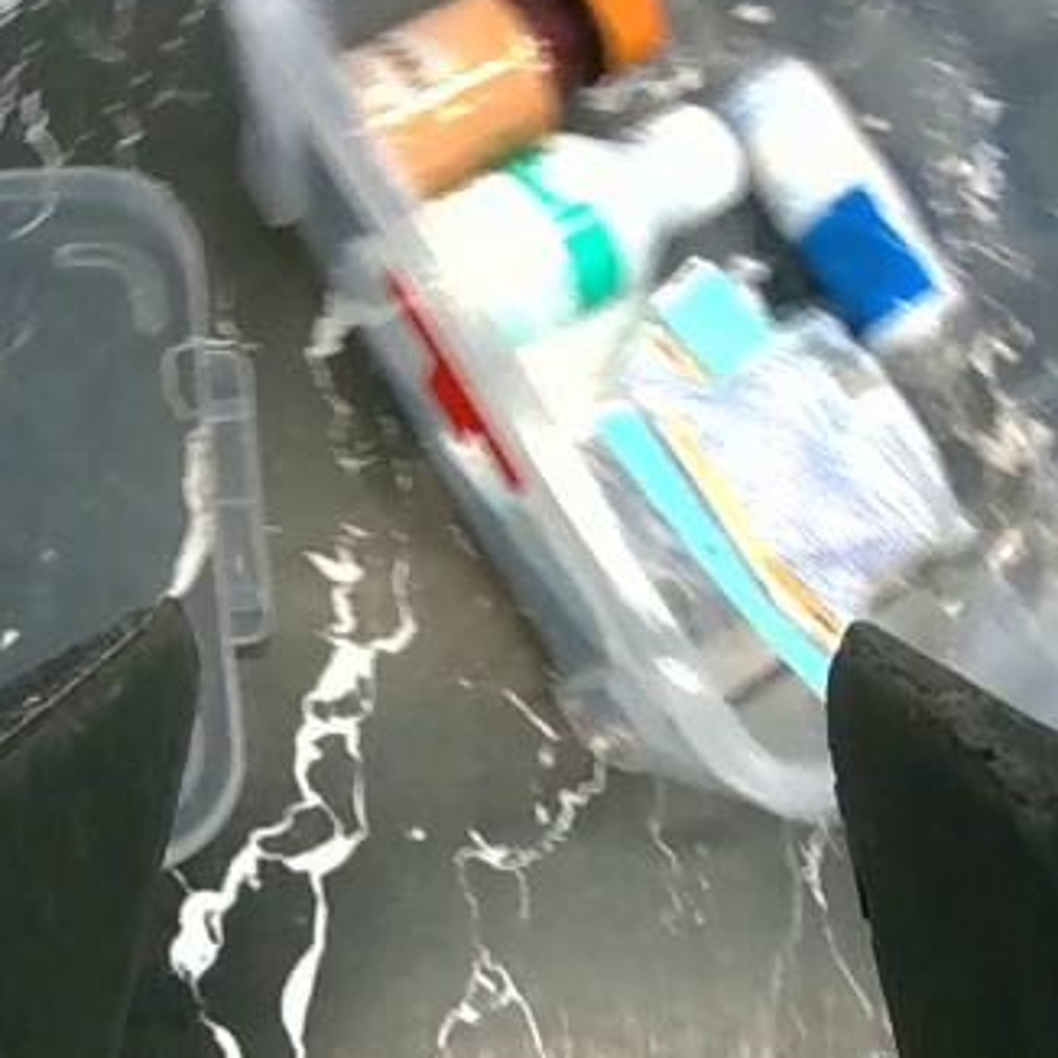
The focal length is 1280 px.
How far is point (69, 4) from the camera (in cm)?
34.4
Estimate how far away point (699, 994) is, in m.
0.322
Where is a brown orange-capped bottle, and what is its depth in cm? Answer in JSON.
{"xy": [465, 86], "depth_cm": 31.0}
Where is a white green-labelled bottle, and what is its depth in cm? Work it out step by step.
Pixel: (566, 225)
Opposite edges: (556, 138), (629, 294)
Span in pixels = sqrt((629 - 556)^2 + (294 - 138)^2) = 172 px
Physical span ≈ 4.3 cm
Distance from the camera = focal length * physical span / span in pixels = 1280 * 4.3 / 172 = 32.0 cm
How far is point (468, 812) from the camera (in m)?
0.321
